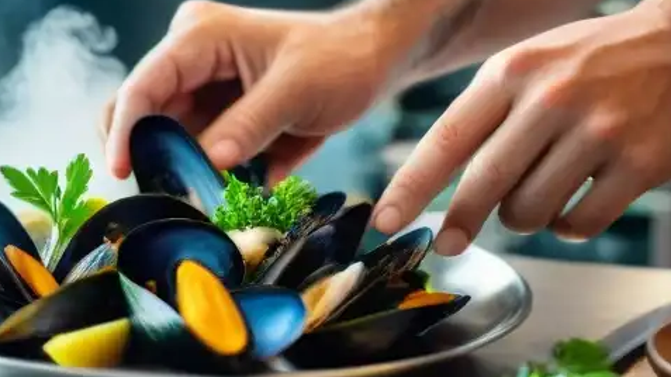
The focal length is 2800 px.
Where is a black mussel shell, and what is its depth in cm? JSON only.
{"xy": [369, 334], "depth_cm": 138.1}
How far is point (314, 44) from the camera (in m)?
1.815
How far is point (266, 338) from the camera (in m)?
1.359
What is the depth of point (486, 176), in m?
1.502
